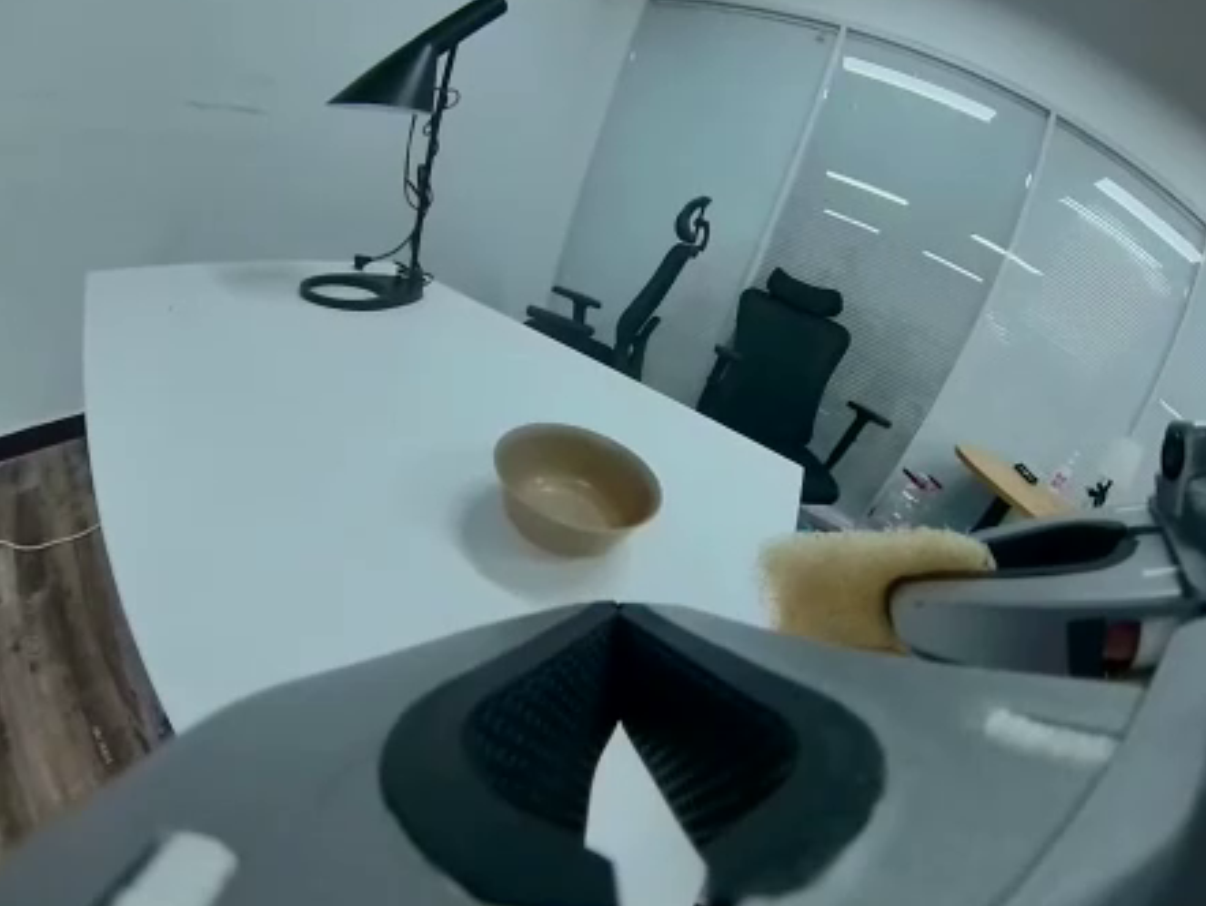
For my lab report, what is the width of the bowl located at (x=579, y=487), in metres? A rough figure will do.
0.11 metres

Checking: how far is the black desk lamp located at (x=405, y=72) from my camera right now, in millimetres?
439 millimetres

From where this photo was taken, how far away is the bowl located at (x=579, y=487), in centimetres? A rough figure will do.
30 centimetres

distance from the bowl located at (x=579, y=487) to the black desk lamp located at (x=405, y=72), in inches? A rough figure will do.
23 inches

